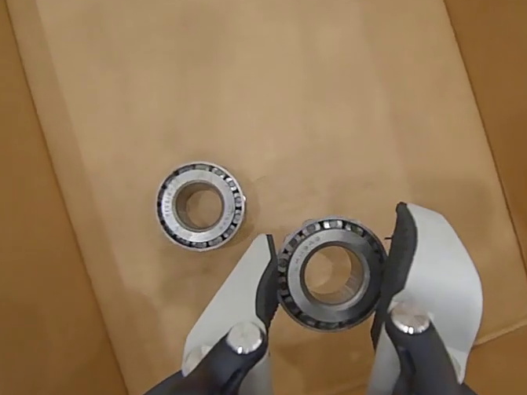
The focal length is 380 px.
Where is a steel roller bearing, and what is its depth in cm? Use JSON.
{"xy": [342, 308], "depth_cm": 12.0}
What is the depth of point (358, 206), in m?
0.173
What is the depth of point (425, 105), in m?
0.172
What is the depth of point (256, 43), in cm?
17.0
